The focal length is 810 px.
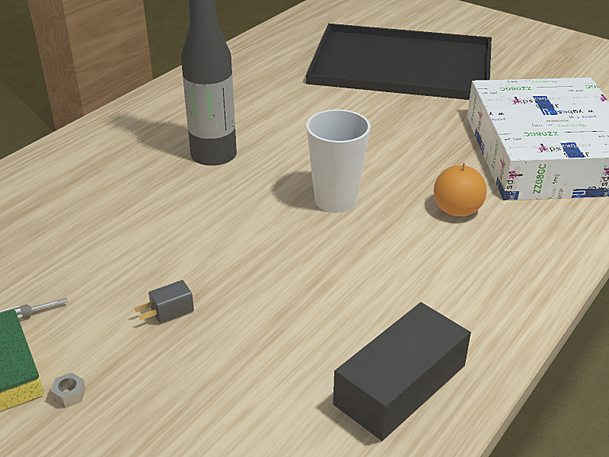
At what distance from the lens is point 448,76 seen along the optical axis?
1213mm

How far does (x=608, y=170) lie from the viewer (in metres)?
0.949

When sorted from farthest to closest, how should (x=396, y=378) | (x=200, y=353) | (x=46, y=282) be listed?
(x=46, y=282) > (x=200, y=353) > (x=396, y=378)

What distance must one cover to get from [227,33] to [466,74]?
1803 mm

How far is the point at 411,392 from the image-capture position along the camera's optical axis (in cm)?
68.8

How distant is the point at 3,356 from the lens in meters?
0.725

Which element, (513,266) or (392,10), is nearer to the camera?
(513,266)

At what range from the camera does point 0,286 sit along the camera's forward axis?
843 mm

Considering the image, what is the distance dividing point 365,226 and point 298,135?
21.5cm

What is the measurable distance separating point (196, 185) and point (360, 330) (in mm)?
312

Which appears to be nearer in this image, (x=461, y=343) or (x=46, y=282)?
(x=461, y=343)

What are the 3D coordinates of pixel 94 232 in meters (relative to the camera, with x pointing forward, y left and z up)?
(0.915, 0.239, -0.005)

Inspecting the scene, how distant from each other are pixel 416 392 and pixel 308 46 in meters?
0.753

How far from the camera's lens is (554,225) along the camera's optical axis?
0.929 meters

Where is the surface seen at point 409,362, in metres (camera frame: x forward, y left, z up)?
(0.699, -0.091, -0.117)

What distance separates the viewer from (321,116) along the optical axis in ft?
3.041

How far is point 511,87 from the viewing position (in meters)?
1.072
